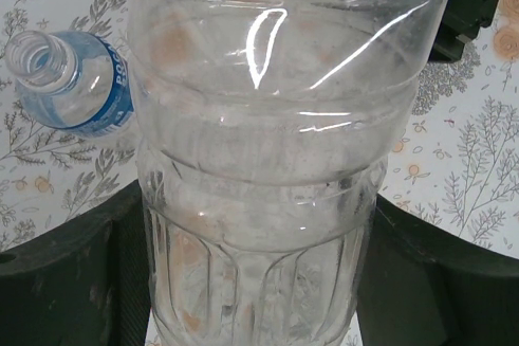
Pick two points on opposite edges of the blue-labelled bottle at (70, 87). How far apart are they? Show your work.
Physical size ≈ 6.0 cm
Edge pixels: (70, 31), (70, 132)
Size in pixels = 132 − 31 = 101 px
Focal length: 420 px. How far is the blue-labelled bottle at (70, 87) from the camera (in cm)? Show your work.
Depth = focal length × physical size / size in pixels = 420 × 6.0 / 101 = 25.0 cm
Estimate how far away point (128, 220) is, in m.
0.107
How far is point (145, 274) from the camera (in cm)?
12.1
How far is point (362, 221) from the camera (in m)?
0.113
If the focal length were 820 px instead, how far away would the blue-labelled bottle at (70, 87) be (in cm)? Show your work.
Depth = focal length × physical size / size in pixels = 820 × 6.0 / 101 = 48.7 cm
